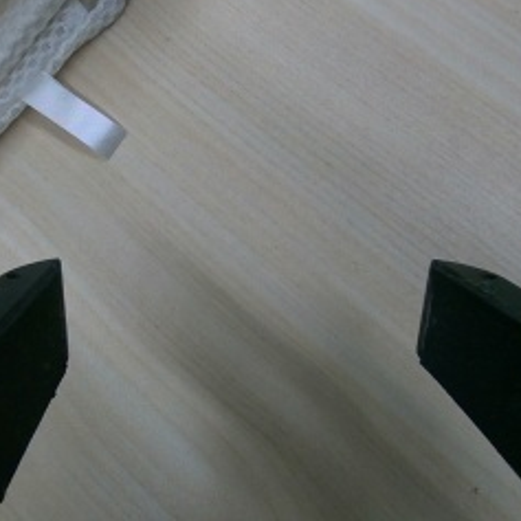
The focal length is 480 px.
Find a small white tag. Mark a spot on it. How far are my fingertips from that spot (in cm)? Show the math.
Where the fingertips would meet: pixel (239, 284), depth ≈ 11.2 cm
Small white tag: pixel (56, 102), depth ≈ 17.2 cm
Forward = object depth − fingertip depth = 17.2 − 11.2 = 6.0 cm
Right of the fingertips ≈ -6.1 cm
Down from the fingertips ≈ -6.2 cm
Straight-line distance = √(forward² + right² + down²) = √(6.0² + (-6.1)² + (-6.2)²) = 10.6 cm
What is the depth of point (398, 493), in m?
0.144
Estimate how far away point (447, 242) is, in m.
0.148
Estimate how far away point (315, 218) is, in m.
0.156
